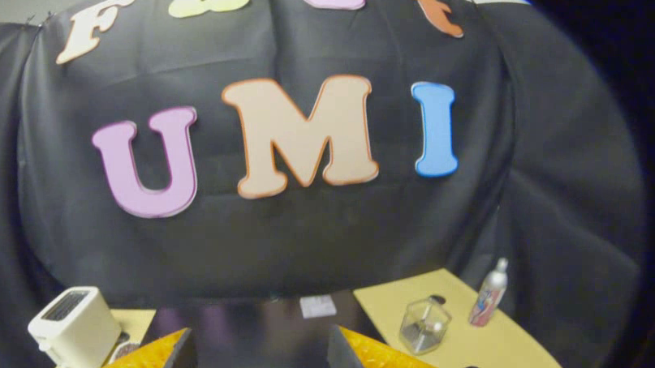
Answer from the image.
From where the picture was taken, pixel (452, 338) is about 0.46 m away.
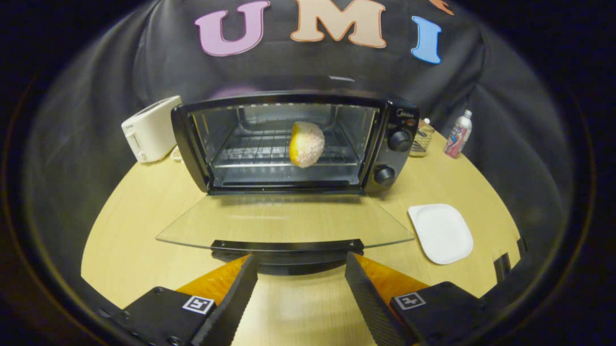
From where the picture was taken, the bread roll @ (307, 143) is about 0.24 m away.
